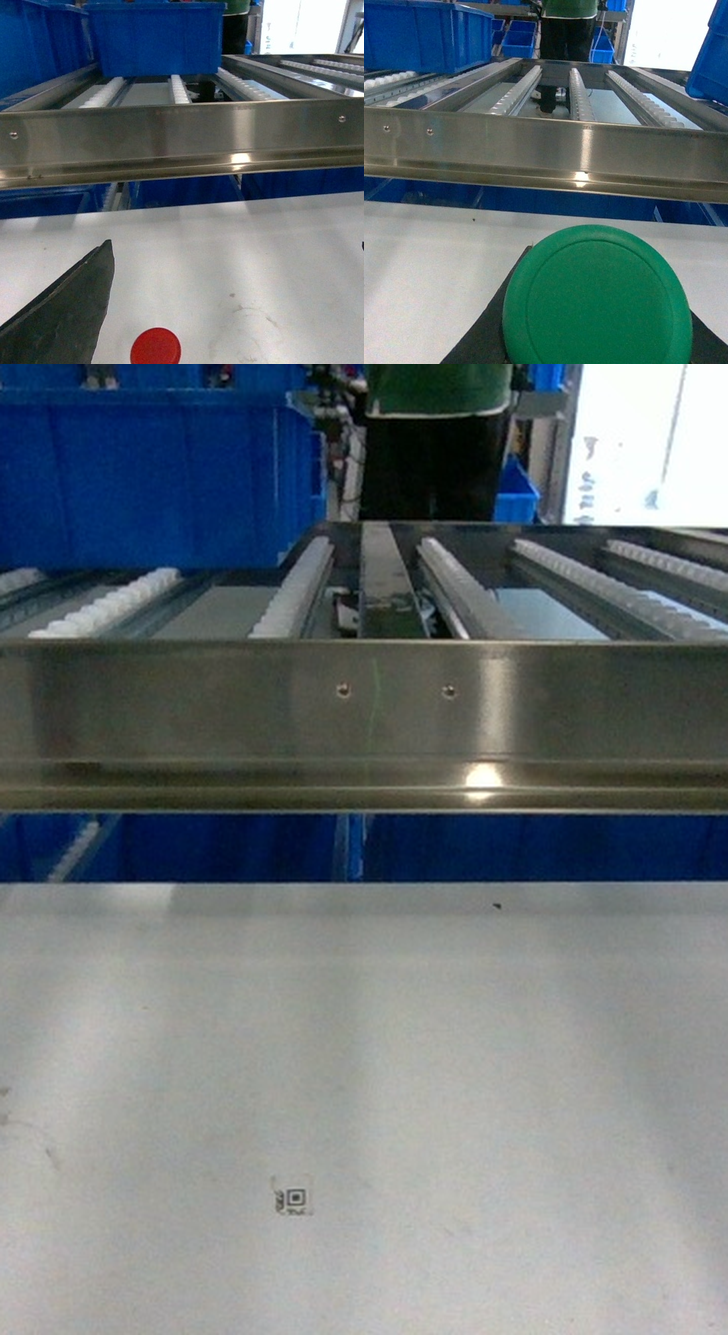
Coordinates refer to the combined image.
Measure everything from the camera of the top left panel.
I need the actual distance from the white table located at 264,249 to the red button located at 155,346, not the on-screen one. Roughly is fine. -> 0.22 meters.
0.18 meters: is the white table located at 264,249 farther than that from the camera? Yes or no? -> Yes.
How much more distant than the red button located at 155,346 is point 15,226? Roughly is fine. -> 0.24 meters.
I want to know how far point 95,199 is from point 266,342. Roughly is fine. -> 0.87 meters.
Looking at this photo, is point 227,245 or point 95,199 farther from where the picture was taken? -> Point 95,199.
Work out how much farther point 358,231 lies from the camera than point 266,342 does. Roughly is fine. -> 0.12 meters.
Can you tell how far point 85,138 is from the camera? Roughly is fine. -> 0.38 meters.
